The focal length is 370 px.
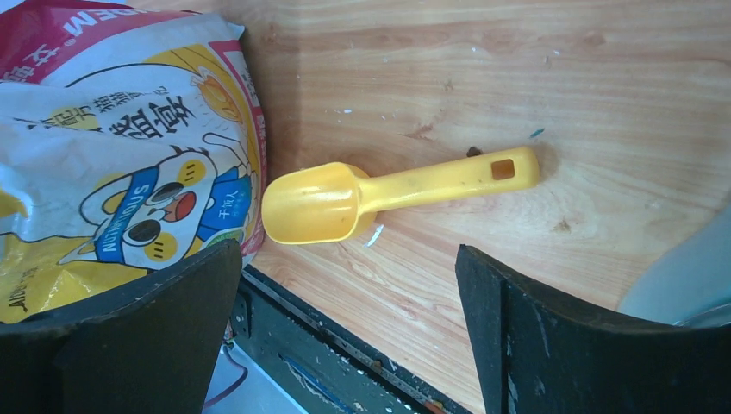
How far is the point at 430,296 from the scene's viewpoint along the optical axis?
285 mm

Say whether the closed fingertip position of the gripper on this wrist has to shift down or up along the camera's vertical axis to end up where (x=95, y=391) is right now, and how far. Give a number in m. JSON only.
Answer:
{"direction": "down", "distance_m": 0.018}

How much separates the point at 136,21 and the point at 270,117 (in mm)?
136

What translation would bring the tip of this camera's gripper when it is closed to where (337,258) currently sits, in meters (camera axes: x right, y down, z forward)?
(-0.017, 0.033, 0.206)

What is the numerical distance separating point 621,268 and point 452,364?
0.474 ft

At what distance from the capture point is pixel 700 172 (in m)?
0.16

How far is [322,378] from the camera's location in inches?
16.58

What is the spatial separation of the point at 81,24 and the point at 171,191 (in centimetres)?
14.8

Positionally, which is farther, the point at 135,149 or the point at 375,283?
the point at 375,283

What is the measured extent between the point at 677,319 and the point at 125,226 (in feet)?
1.06

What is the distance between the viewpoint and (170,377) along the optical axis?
96 millimetres

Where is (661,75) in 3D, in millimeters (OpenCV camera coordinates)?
(134, -58, 164)

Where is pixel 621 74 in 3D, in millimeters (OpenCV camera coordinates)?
(123, -62, 174)

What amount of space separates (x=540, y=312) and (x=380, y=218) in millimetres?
227

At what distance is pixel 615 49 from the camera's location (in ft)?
0.57

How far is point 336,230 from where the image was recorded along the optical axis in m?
0.28

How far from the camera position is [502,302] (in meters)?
0.10

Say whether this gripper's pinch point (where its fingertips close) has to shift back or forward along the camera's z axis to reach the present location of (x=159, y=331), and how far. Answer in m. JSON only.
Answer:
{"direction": "back", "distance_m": 0.058}

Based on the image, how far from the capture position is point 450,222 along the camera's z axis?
25.8 cm

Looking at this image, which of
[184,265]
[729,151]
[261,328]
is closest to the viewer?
[184,265]

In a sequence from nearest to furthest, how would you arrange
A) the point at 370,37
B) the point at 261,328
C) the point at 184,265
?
1. the point at 184,265
2. the point at 370,37
3. the point at 261,328

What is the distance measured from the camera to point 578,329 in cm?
6.4

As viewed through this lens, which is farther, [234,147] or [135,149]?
[234,147]

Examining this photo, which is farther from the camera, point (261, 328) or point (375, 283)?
point (261, 328)

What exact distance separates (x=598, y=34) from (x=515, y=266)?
0.440ft

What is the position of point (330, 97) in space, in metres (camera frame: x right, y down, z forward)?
(-0.026, -0.091, 0.314)

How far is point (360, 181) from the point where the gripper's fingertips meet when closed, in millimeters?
112
